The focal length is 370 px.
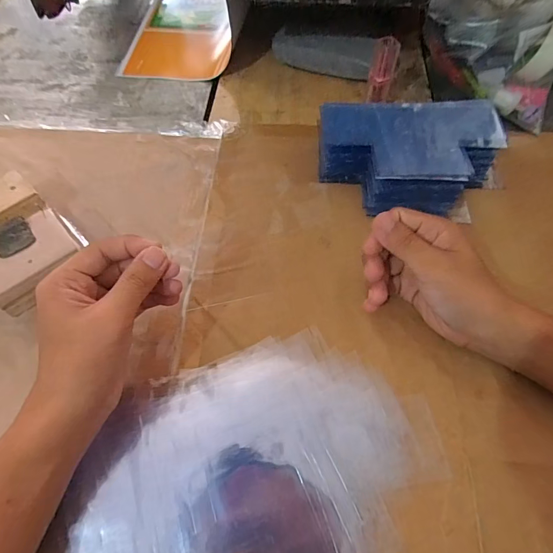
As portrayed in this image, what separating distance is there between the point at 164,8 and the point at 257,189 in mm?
439

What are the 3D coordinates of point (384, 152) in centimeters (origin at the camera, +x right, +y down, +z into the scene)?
(10.2, -11.7, 34.9)

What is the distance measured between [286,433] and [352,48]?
1.558ft

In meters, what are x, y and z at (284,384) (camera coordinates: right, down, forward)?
(0.006, 0.086, 0.295)

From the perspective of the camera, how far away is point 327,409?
0.29 metres

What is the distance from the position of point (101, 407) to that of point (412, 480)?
226mm

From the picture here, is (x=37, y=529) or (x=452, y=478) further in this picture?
(x=452, y=478)

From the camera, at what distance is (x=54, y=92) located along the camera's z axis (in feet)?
1.67

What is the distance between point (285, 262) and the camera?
355mm

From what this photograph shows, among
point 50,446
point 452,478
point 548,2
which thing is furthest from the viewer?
point 548,2

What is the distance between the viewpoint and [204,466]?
0.26 metres

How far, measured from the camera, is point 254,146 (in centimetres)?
44.0

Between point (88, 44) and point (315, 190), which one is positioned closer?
point (315, 190)

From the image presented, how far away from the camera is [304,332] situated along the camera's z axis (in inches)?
12.67

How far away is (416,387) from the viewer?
0.30 meters

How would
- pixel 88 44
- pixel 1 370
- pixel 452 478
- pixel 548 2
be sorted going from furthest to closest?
pixel 88 44 → pixel 548 2 → pixel 1 370 → pixel 452 478

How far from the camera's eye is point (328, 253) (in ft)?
1.18

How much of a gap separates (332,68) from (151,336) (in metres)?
0.42

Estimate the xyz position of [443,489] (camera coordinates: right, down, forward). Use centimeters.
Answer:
(12.1, 15.5, 26.9)

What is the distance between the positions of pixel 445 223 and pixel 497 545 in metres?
0.23

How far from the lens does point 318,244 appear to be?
0.36m

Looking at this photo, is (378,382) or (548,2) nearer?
(378,382)

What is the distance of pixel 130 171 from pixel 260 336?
249 mm
